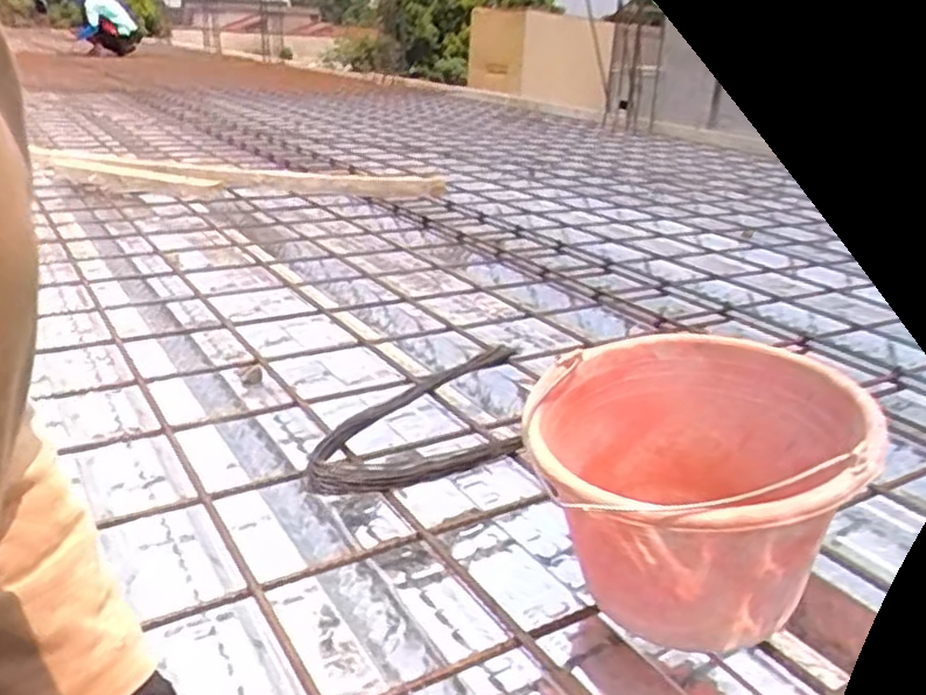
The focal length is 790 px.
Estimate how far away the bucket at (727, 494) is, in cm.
57.0
